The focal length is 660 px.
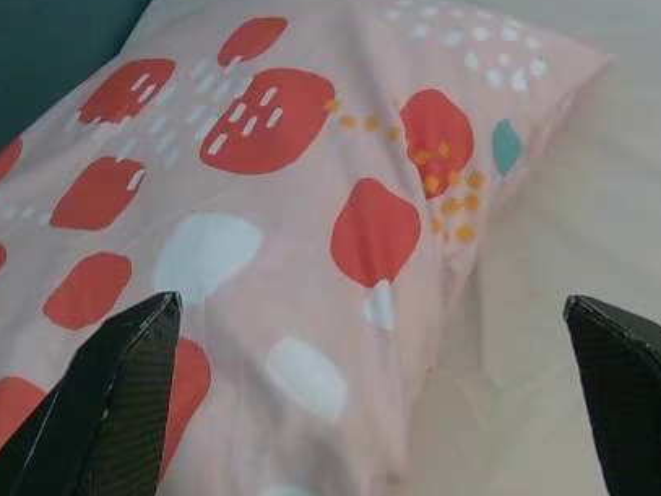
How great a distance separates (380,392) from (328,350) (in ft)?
0.101

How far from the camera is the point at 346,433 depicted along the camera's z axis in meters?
0.296

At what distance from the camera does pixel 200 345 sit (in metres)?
0.303

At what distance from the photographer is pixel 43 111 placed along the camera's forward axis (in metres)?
0.605

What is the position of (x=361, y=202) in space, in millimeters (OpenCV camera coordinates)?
(16, -24, 352)

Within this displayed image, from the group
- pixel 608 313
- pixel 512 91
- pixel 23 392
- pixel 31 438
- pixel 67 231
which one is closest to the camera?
pixel 31 438

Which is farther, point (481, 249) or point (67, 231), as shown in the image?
point (481, 249)

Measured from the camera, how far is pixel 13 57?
1.848 ft

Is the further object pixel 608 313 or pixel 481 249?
pixel 481 249

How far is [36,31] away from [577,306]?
0.603 m

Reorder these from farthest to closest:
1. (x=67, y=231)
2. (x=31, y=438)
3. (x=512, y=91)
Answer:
(x=512, y=91)
(x=67, y=231)
(x=31, y=438)

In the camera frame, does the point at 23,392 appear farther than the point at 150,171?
No

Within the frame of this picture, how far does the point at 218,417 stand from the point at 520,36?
1.074 feet

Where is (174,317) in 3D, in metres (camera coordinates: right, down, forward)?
(-0.026, 0.012, 0.111)

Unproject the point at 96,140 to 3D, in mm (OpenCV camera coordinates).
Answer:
(-143, -66, 401)

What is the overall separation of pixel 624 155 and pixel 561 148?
43 mm

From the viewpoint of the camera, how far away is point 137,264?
32.9 cm

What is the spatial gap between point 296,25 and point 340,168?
13.4cm

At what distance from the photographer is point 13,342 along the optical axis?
31.5 centimetres

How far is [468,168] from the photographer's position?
0.387 meters

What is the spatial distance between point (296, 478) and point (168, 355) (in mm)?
192

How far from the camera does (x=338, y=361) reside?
309 millimetres

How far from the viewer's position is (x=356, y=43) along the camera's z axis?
0.420 m
